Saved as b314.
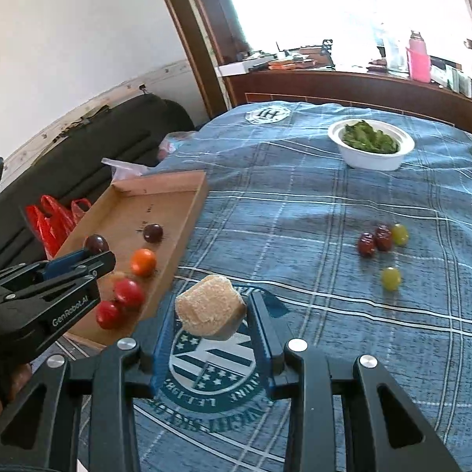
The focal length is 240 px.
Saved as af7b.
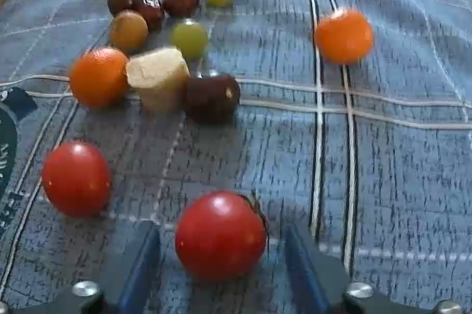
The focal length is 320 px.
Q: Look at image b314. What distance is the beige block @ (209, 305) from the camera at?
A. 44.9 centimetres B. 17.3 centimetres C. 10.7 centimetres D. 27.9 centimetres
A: C
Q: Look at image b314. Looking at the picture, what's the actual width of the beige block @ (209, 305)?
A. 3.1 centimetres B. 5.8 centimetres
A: A
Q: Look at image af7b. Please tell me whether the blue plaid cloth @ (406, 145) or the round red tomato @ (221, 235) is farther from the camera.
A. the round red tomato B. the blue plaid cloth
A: B
